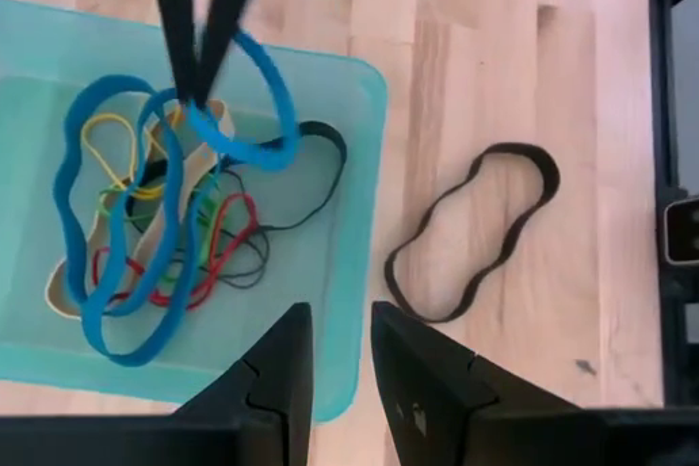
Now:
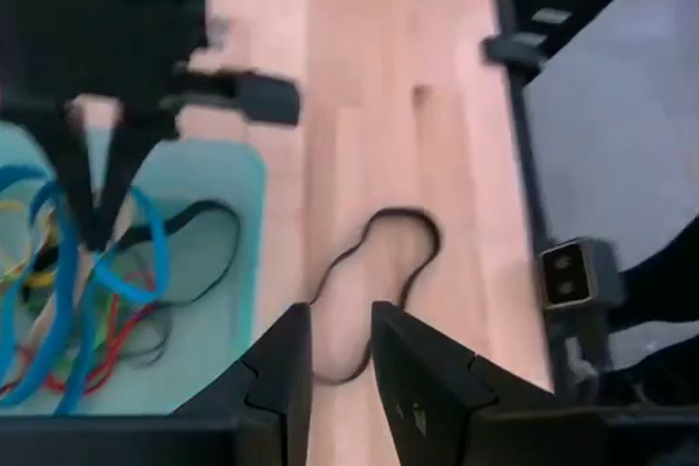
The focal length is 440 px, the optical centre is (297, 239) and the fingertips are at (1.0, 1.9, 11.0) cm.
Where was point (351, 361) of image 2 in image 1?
[451, 300]
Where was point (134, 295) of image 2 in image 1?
[235, 217]
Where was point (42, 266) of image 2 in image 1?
[147, 180]
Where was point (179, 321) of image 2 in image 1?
[278, 246]
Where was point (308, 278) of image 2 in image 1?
[410, 213]
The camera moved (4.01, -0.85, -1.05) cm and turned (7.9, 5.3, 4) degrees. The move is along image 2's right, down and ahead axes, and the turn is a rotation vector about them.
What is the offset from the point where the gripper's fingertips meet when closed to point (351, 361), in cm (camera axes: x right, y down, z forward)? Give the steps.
In image 1: (451, 300)
Lens distortion: small
With the camera's turn undone = (451, 300) rotated by (-7.9, -5.3, -4) degrees = (416, 351)
Disparity in x = 416 - 351 = 65 px
Pixels from centre = 416 - 297 = 119 px
Depth = (focal length * move right - pixels from centre * move ahead) / disparity = (440 * 4.01 - 119 * (-1.05)) / 65 = (1764.4 - (-124.95)) / 65 = 1889.35 / 65 = 29.1 cm
Right of the camera = (x - centre x) * depth / focal length = (351 - 297) * 29.1 / 440 = 3.6 cm
Down from the camera = (y - centre y) * depth / focal length = (361 - 239) * 29.1 / 440 = 8.1 cm
Offset = (right, down, depth) - fingertips = (3.6, 8.1, 29.1) - (1.0, 1.9, 11.0) = (2.6, 6.2, 18.1) cm
Would closing now pinch that exact spot? no
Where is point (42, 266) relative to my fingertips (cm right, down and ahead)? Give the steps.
In image 1: (147, 180)
Lens distortion: small
With the camera's turn undone = (147, 180) rotated by (-7.9, -5.3, -4) degrees = (99, 252)
Disparity in x = 99 - 42 = 57 px
Pixels from centre = 99 - 297 = -198 px
Depth = (focal length * move right - pixels from centre * move ahead) / disparity = (440 * 4.01 - (-198) * (-1.05)) / 57 = (1764.4 - 207.9) / 57 = 1556.5 / 57 = 27.3 cm
Right of the camera = (x - centre x) * depth / focal length = (42 - 297) * 27.3 / 440 = -15.8 cm
Down from the camera = (y - centre y) * depth / focal length = (266 - 239) * 27.3 / 440 = 1.7 cm
Offset = (right, down, depth) - fingertips = (-15.8, 1.7, 27.3) - (1.0, 1.9, 11.0) = (-16.8, -0.2, 16.3) cm
Would closing now pinch that exact spot? no
